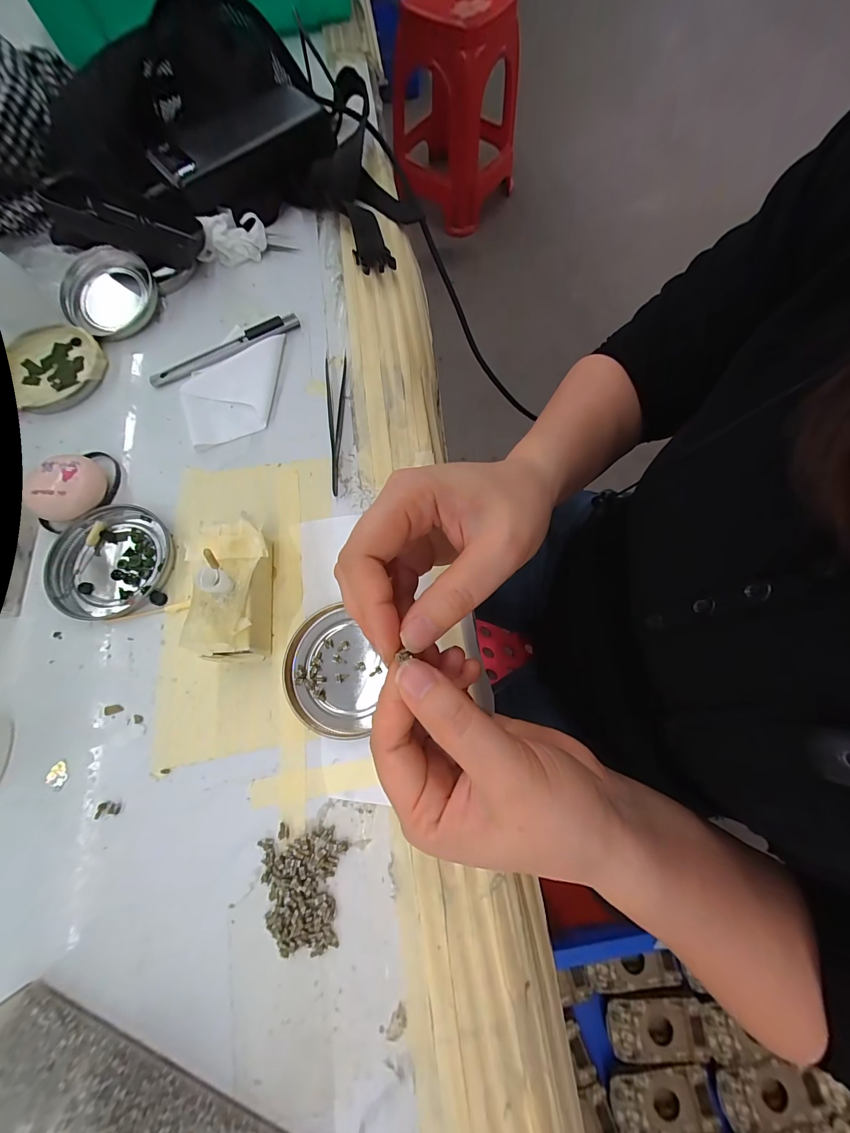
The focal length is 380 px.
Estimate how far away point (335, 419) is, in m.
0.285
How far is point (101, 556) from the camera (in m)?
0.251
